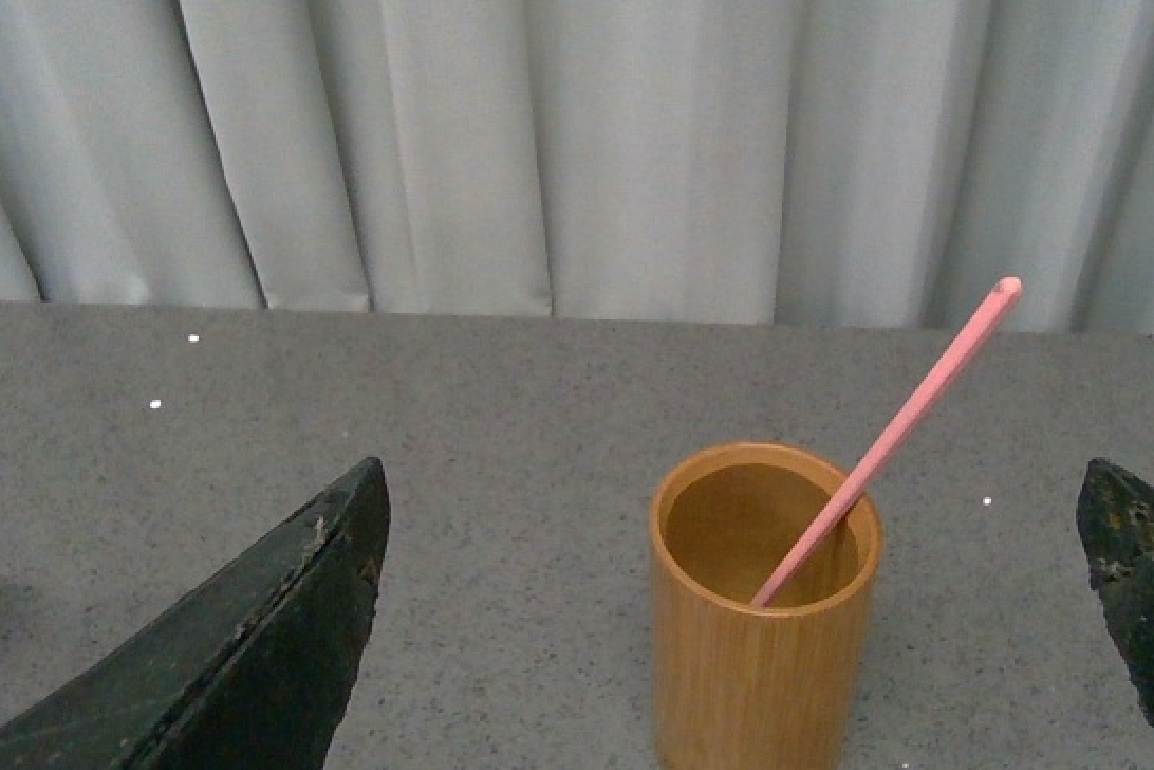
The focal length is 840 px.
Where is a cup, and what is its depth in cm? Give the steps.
Location: (753, 682)
Opposite edges: (654, 615), (867, 615)
Span in the image = 867 - 654 = 213 px
True span ≈ 7.4 cm
Distance = focal length * true span / span in the image = 840 * 7.4 / 213 = 29.2 cm
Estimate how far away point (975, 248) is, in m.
0.650
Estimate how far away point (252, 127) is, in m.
0.559
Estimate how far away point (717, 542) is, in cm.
34.7
